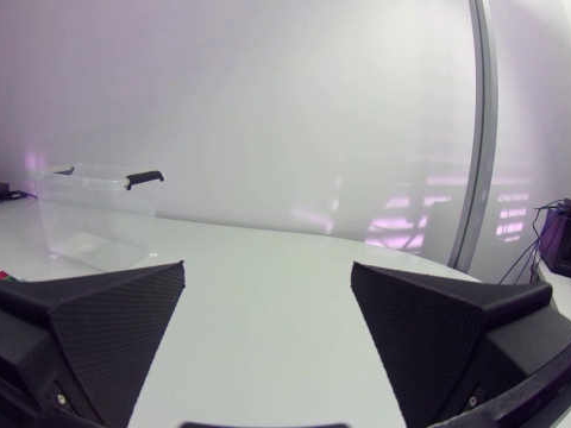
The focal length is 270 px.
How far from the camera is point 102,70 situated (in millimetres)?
649

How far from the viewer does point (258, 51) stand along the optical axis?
0.677 meters

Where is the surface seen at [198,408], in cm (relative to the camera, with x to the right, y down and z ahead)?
(-8.4, 19.8, 21.1)

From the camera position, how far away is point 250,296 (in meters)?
0.444

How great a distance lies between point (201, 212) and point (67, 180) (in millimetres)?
466

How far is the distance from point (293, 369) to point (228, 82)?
718mm

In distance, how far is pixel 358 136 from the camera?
0.762m

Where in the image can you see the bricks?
(2, 277)

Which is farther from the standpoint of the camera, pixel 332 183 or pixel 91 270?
pixel 332 183

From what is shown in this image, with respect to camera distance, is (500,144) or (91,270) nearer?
(91,270)

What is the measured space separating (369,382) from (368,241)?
0.618 m

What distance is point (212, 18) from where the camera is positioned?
63.5 cm

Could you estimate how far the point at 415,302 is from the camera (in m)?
0.063

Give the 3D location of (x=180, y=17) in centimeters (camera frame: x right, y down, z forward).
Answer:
(-31.8, -60.5, 62.4)

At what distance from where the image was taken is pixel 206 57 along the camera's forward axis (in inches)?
26.46

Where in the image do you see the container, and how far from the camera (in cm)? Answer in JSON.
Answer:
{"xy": [96, 214], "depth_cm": 37.9}

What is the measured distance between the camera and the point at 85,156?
726 millimetres

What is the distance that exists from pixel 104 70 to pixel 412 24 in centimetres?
103.7

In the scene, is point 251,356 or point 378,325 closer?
point 378,325
